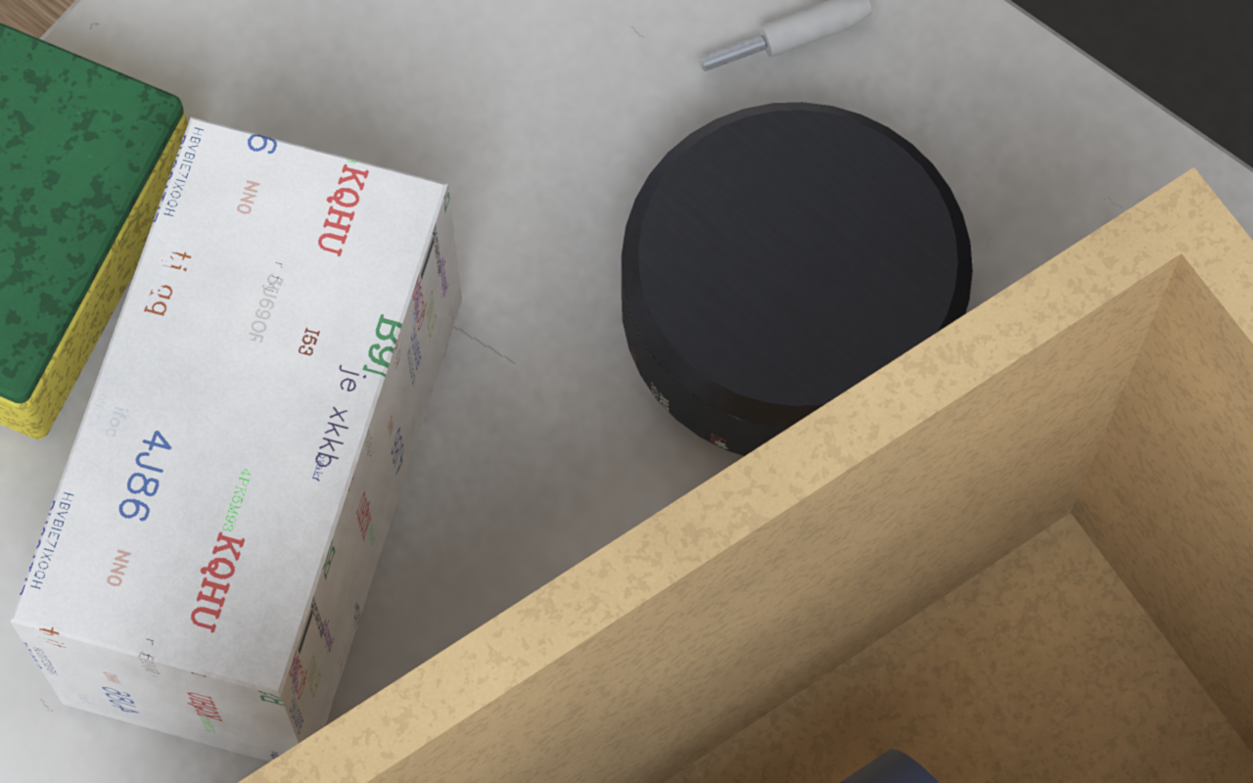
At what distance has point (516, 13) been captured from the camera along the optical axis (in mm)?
847

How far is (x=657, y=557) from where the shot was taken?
619 mm

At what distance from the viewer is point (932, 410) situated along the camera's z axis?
629 mm

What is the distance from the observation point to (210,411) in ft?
2.397

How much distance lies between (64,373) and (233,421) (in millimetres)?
85

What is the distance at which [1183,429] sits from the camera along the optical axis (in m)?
0.695

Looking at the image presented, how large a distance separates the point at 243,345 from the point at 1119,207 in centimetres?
23.4

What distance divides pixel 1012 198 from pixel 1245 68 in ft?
1.406

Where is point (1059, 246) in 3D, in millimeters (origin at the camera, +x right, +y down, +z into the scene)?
(109, -37, 825)

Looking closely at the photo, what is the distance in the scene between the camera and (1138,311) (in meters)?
0.661

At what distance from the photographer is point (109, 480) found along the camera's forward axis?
72.5 centimetres

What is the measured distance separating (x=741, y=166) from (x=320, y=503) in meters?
0.143

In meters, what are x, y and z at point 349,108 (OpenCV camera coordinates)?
(-0.071, -0.073, 0.837)

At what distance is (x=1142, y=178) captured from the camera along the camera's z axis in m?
0.831

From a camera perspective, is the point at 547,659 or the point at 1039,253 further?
the point at 1039,253

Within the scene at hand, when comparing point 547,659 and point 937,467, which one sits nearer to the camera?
point 547,659

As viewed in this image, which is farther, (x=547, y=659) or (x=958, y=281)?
(x=958, y=281)
